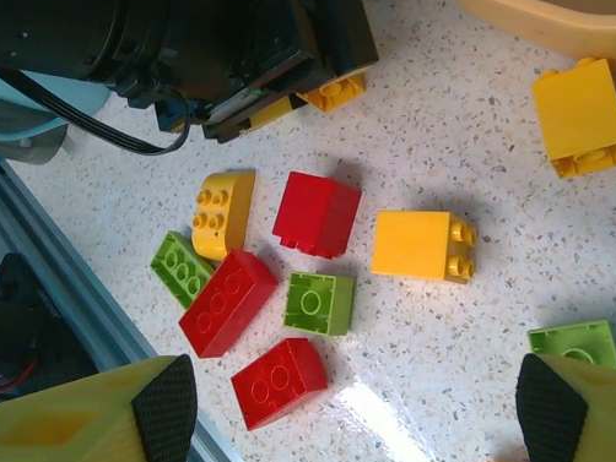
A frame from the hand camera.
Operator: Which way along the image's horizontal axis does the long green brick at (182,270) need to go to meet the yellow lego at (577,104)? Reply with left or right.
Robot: right
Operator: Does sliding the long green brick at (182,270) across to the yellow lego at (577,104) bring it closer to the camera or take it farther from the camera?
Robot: closer
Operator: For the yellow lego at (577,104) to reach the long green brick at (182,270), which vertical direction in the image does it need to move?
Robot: down
